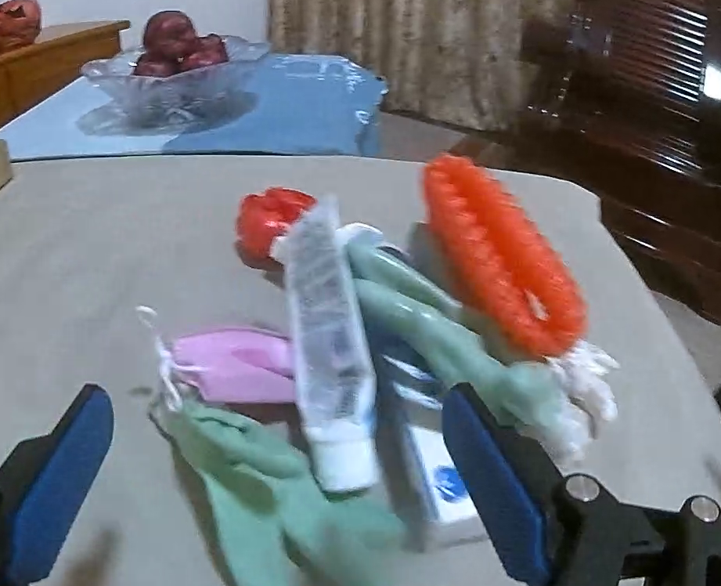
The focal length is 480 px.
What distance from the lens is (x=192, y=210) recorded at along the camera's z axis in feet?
1.34

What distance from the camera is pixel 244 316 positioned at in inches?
12.03

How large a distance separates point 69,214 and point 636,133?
1.49 m

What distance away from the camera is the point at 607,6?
1367mm

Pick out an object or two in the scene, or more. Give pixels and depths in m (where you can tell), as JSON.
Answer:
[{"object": "pink mask", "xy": [237, 366], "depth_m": 0.218}, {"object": "orange mesh net", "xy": [503, 256]}, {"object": "glass fruit bowl", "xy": [177, 85]}, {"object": "white tube", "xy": [327, 342], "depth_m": 0.223}, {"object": "white box", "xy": [441, 483], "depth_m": 0.190}]

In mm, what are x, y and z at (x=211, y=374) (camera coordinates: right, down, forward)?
(-66, 37, 207)

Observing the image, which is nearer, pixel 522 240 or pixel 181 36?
pixel 522 240

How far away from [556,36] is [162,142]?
105.1 centimetres

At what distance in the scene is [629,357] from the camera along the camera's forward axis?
0.30 m

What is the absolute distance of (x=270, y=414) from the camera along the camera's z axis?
24.4 centimetres

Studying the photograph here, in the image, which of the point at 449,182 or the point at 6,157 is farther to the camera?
the point at 6,157

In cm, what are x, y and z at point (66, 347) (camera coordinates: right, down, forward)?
(-18.6, 3.7, 26.6)

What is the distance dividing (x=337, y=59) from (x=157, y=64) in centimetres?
48.7

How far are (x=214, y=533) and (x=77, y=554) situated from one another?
6.6cm

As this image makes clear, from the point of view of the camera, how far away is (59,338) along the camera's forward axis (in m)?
0.27

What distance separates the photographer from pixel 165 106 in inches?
21.22

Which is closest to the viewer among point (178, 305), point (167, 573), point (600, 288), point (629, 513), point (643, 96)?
point (629, 513)

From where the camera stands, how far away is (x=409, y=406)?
221 millimetres
